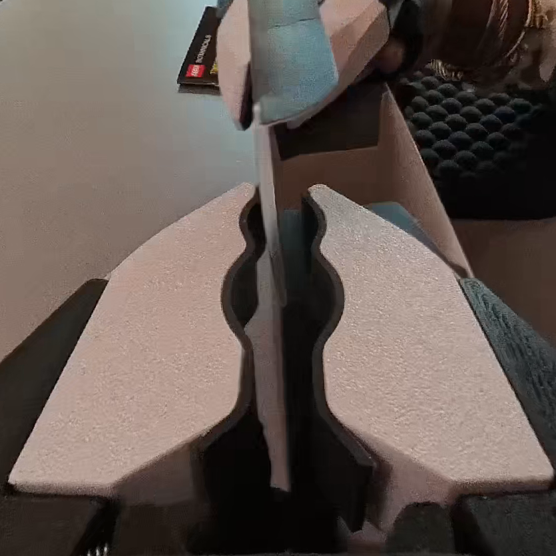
Please identify which of the spot at x=335, y=266 and the pale paper bag located at x=367, y=166 is nearest the camera.
the spot at x=335, y=266

Not the pixel distance, the real one: how far is the pale paper bag located at x=367, y=166 from the spot at x=549, y=62?
20.3cm

Compute the depth of the spot at x=357, y=91 in camera coordinates.
19.1cm

